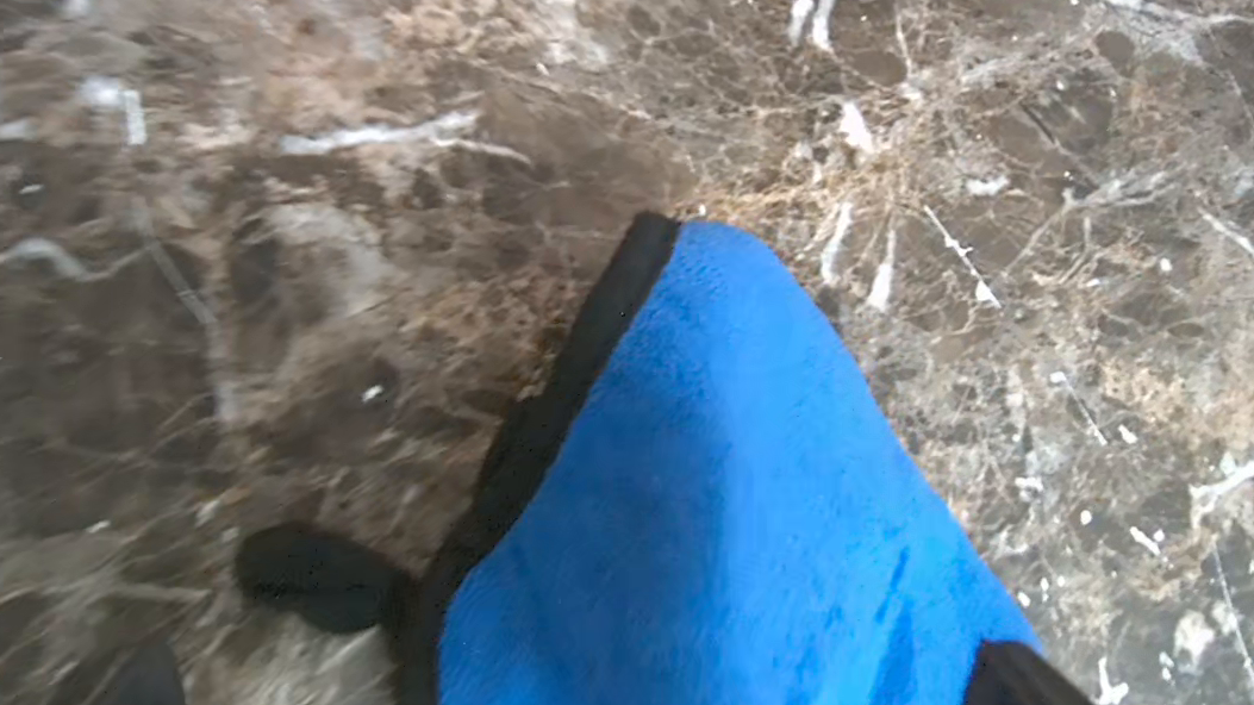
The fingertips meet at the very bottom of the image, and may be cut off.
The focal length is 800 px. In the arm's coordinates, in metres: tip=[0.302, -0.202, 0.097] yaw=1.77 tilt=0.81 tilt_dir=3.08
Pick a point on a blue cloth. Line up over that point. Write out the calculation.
Blue cloth: at (730, 611)
Where the gripper would land: (476, 617)
Error right in the picture ≈ 0.039 m
Error up in the picture ≈ 0.003 m
Picture right, in the arm's axes = (cos(yaw), sin(yaw)) = (cos(1.77), sin(1.77)) = (-0.198, 0.980)
Picture up, in the arm's axes = (-sin(yaw), cos(yaw)) = (-0.980, -0.198)
Move = error right × picture right + error up × picture up = 0.039 × (-0.198, 0.980) + 0.003 × (-0.980, -0.198) = (-0.011, 0.038) m
Target = tip + move = (0.302, -0.202) + (-0.011, 0.038) = (0.291, -0.164) m
Distance to move = √((-0.011)² + 0.038²) = 0.040 m
Lined up to begin with (within 0.02 m)? 0.040 ≥ 0.02, so no
